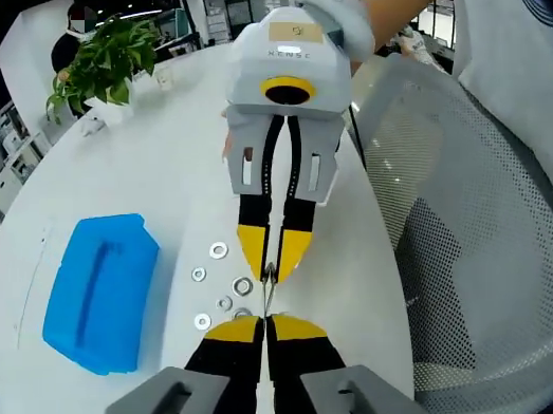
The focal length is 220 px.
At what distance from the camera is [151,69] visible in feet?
1.67

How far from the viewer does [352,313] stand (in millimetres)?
174

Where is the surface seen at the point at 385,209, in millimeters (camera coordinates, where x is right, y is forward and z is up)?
(151, 283, -2)

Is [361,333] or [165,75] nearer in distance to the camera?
[361,333]

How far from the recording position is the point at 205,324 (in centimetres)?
17.5

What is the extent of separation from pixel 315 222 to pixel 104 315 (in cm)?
26.9

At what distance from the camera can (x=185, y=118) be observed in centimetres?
45.2

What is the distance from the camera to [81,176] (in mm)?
373

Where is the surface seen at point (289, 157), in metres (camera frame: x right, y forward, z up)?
(0.019, 0.316, 0.071)

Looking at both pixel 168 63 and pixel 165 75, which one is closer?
pixel 165 75

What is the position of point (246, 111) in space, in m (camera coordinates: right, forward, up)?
(-0.019, 0.141, 0.065)

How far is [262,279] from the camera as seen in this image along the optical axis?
0.17 m

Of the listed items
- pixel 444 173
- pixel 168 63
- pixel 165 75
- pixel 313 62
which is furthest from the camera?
pixel 168 63

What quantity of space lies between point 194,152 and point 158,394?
36.2cm

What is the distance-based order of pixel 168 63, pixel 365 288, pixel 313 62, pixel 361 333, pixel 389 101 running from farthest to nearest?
pixel 168 63 > pixel 389 101 > pixel 365 288 > pixel 361 333 > pixel 313 62

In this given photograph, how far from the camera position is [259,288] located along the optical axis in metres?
0.20

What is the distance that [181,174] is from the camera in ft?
1.04

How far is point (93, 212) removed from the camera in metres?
0.29

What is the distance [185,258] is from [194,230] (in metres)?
0.04

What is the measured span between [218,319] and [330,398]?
16.1 cm

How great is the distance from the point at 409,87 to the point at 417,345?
31.9cm

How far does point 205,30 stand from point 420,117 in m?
6.94

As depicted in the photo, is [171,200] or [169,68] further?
[169,68]
